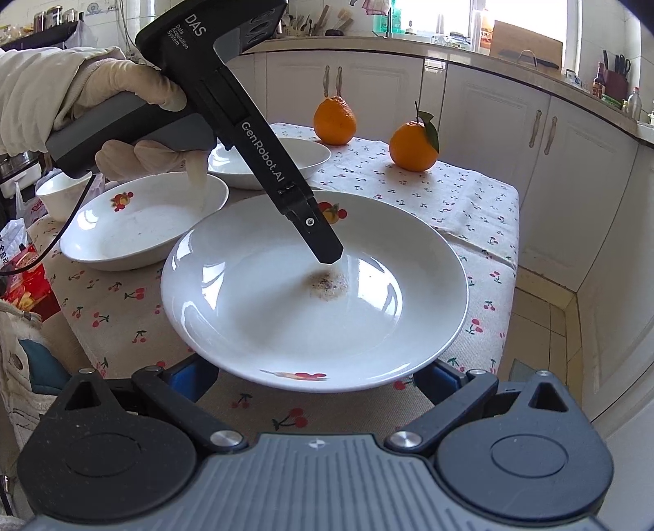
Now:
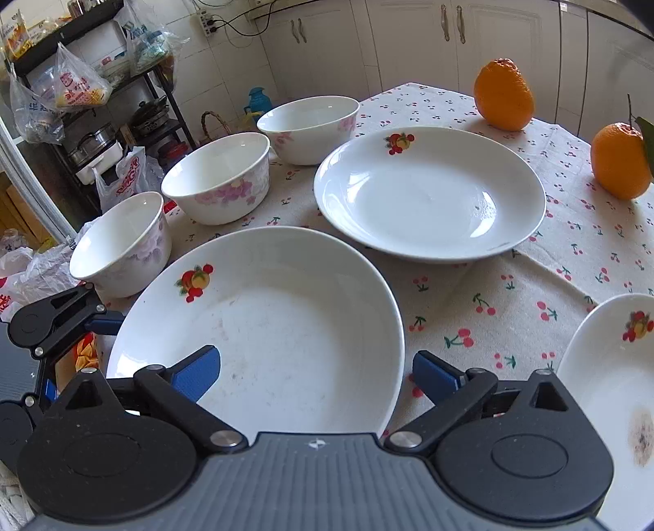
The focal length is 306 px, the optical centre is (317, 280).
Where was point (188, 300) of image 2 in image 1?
[116, 210]
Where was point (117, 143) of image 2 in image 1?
[38, 164]
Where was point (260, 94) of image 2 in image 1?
hidden
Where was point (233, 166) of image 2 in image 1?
hidden
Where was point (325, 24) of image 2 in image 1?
hidden
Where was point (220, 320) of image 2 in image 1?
[134, 217]
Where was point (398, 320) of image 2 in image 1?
[227, 188]
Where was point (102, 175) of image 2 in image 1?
[22, 191]
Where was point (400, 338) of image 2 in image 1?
[227, 192]
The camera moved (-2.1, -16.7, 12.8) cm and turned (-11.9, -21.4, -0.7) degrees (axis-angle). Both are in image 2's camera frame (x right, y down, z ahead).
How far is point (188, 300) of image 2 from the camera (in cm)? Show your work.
Match in image 1: (116, 210)
Lens distortion: too large to triangulate
Depth by eye ≈ 21.0 cm
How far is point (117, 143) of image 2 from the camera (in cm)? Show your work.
Match in image 1: (38, 164)
Lens distortion: too large to triangulate
Depth by eye ≈ 100.6 cm
